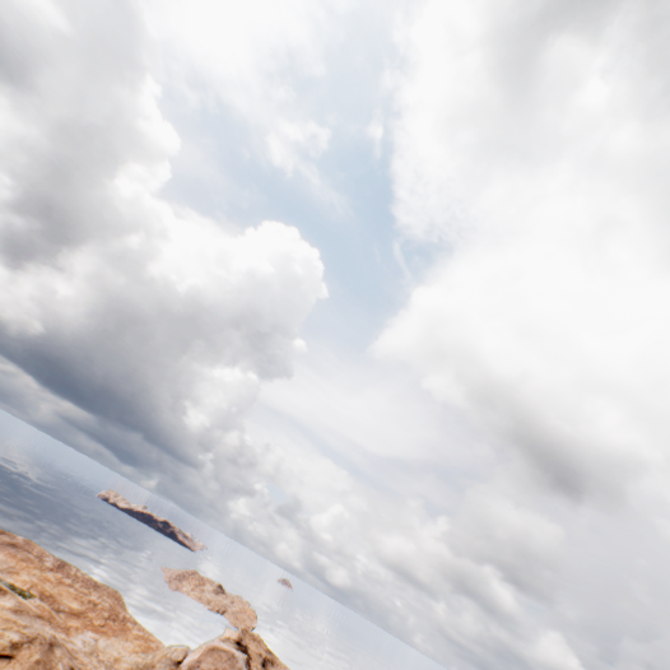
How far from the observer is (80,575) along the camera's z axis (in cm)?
4264

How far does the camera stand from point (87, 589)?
40.9 m

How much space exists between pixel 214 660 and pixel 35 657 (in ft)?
68.7

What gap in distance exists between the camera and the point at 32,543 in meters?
41.3

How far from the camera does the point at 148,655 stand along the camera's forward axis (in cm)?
3610

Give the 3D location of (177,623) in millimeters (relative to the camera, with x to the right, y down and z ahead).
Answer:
(-28975, 53120, 70398)

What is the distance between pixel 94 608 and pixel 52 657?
2287cm

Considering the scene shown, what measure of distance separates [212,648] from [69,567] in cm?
1921

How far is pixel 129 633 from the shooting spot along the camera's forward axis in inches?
1537

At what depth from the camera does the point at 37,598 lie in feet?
111

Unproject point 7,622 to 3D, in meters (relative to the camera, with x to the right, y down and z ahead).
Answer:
(-17.59, 15.45, 20.29)

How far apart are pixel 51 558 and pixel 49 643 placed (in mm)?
25804

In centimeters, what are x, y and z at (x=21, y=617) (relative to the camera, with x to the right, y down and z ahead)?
(-1787, 1611, 2158)

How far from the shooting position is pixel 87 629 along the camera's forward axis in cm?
3513

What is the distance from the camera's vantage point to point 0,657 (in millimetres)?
17878

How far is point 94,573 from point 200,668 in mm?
50587

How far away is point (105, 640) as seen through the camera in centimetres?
3501

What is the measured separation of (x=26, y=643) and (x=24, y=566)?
74.7 feet
